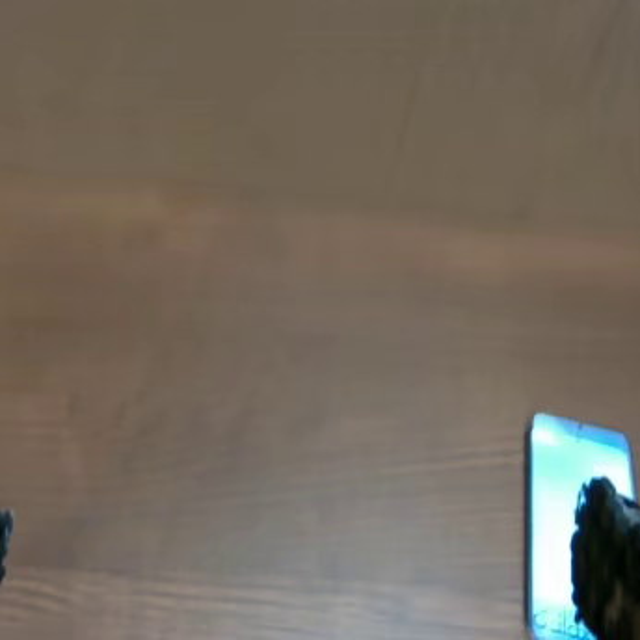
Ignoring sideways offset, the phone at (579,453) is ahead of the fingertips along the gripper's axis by 287 mm.
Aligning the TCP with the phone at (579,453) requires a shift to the right.
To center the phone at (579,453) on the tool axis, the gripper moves 212 mm to the right and 226 mm down.
